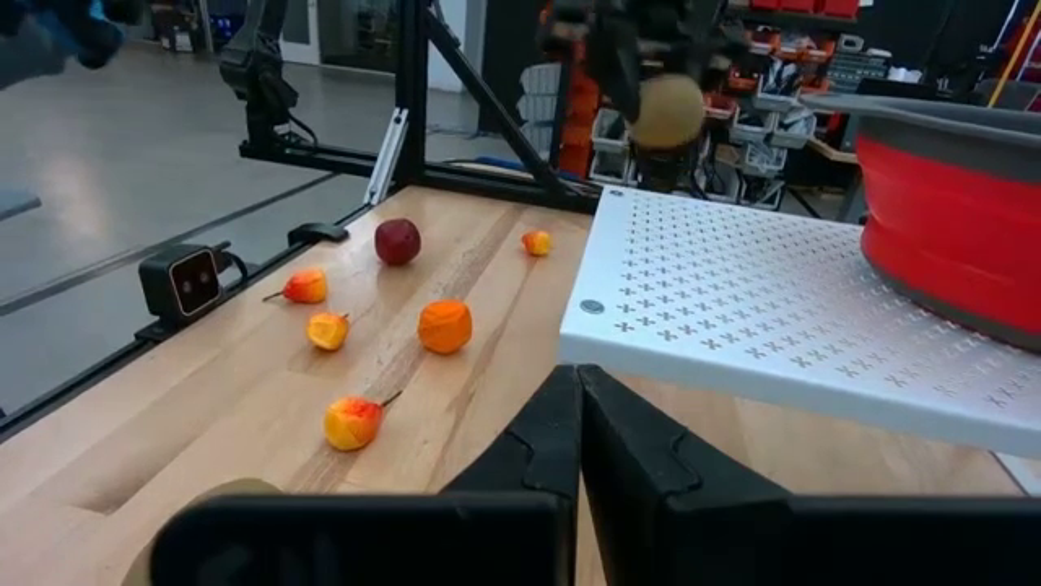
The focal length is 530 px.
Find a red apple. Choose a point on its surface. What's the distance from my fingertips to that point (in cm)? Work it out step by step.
Where the fingertips would meet: pixel (574, 385), depth ~ 10.9 cm
Red apple: pixel (399, 243), depth ~ 52.6 cm
Forward = object depth - fingertip depth = 52.6 - 10.9 = 41.7 cm
Right of the fingertips ~ -13.5 cm
Down from the fingertips ~ -7.1 cm
Distance = sqrt(forward**2 + right**2 + down**2) = sqrt(41.7**2 + (-13.5)**2 + (-7.1)**2) = 44.4 cm
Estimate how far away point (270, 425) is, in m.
0.320
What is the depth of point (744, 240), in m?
0.301
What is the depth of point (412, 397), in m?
0.358
